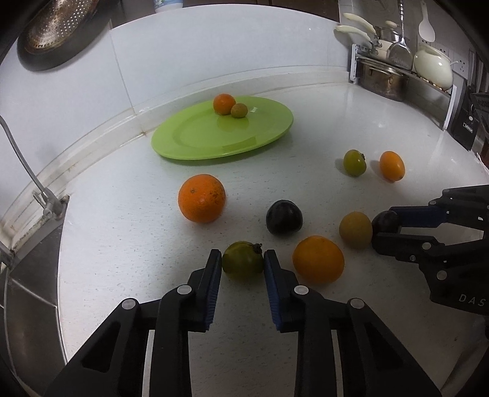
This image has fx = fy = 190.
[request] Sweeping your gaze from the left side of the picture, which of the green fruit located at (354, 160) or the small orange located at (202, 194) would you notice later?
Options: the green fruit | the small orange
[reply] the green fruit
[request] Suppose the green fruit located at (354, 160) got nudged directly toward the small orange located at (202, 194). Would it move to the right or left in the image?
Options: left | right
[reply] left
